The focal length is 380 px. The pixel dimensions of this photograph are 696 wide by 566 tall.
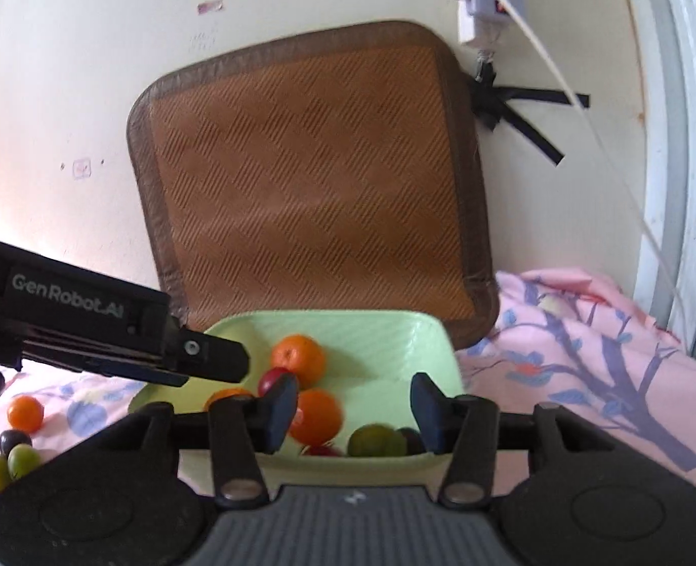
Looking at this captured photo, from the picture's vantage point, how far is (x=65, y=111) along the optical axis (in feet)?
1.210

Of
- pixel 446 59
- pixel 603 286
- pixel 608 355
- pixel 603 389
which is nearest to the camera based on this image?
pixel 603 389

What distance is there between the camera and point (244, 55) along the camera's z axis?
349mm

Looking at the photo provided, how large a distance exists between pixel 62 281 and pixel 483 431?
119mm

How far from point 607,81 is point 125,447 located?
559 millimetres

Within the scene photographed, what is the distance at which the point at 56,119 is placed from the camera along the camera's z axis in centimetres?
37.1

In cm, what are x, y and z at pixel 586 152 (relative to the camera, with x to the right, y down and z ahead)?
(29.3, -16.3, 37.9)

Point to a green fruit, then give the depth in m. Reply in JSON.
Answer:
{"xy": [371, 441], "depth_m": 0.160}

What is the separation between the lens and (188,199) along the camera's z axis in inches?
15.62

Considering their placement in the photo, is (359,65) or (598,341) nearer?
(598,341)

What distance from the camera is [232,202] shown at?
15.53 inches

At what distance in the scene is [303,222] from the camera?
15.38 inches

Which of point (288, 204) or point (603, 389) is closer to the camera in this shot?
point (603, 389)

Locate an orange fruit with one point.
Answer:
(26, 413)

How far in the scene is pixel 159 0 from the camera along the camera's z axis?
1.083 ft

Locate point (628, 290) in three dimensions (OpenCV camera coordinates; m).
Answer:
(0.396, 0.008, 0.427)

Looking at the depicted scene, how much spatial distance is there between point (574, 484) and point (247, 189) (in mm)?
395

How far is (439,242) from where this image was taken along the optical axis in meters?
0.392

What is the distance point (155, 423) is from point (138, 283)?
0.433 meters

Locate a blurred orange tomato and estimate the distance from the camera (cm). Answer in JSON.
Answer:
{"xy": [318, 417], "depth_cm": 20.9}
